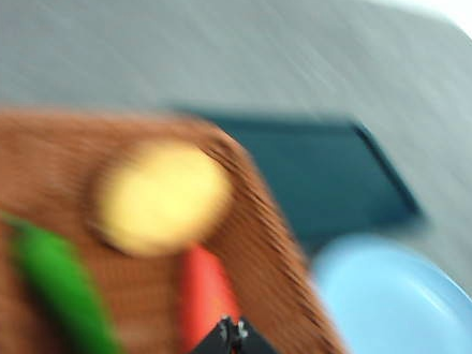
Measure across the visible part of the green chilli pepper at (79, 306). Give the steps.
Actual span ≈ 2.4 cm
Opposite edges: (56, 318), (99, 297)
Span in pixels = √((99 - 56)² + (318 - 297)²) = 48 px
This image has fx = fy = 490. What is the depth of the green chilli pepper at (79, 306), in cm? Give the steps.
Distance = focal length · actual span / span in pixels = 490 · 2.4 / 48 = 24.5 cm
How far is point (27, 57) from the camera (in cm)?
41.5
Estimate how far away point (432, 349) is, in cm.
42.0
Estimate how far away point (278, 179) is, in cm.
45.4
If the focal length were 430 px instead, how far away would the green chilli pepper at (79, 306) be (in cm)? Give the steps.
Distance = focal length · actual span / span in pixels = 430 · 2.4 / 48 = 21.5 cm
